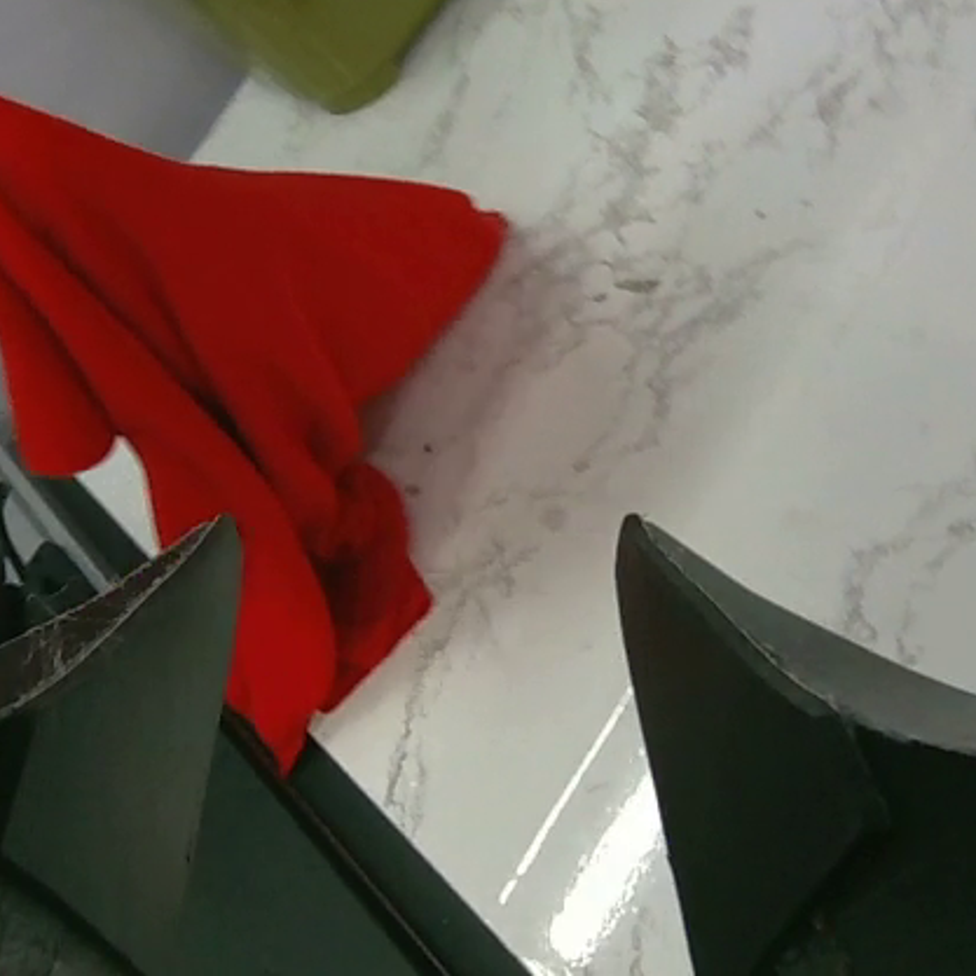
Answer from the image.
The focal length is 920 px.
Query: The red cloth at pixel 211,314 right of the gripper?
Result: no
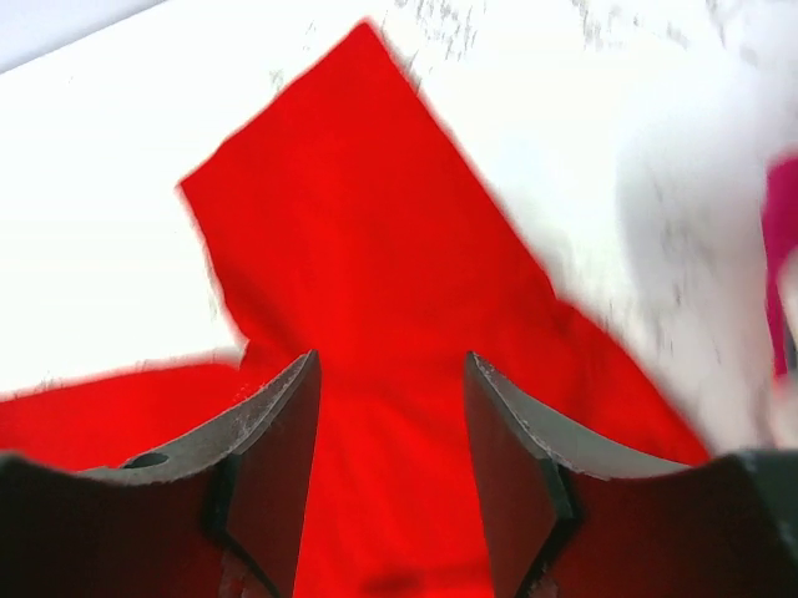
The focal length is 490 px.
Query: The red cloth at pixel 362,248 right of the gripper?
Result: no
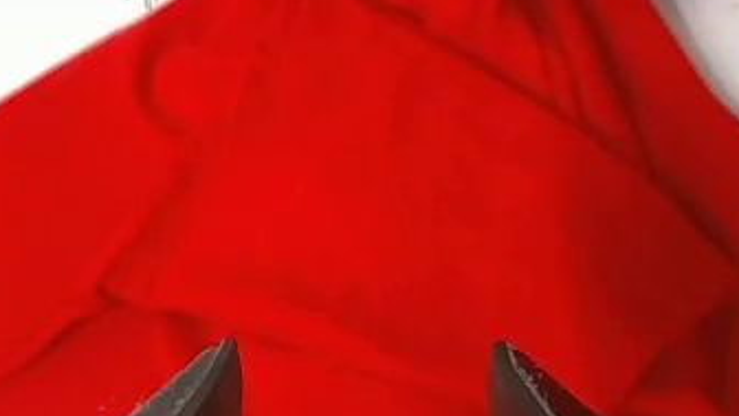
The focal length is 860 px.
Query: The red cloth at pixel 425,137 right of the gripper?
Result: yes
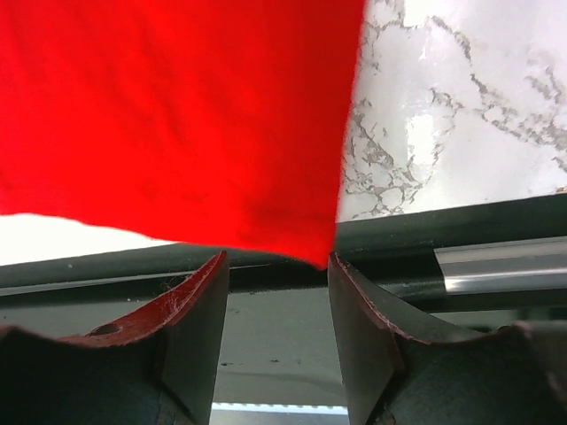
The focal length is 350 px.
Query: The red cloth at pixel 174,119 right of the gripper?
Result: no
